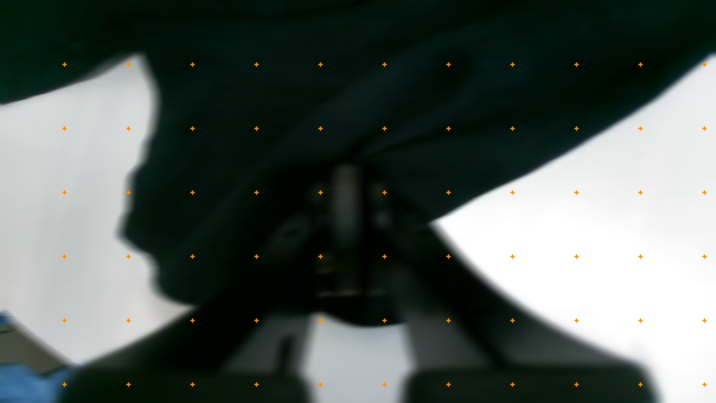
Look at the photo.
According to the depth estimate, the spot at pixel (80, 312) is 20.9 cm from the camera.
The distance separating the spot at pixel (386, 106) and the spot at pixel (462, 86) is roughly 3.5 cm.
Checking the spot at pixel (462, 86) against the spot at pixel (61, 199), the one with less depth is the spot at pixel (462, 86).
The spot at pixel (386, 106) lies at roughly 13.5 cm from the camera.
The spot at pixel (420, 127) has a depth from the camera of 13.6 cm.
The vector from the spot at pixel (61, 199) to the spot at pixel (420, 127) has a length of 25.4 cm.
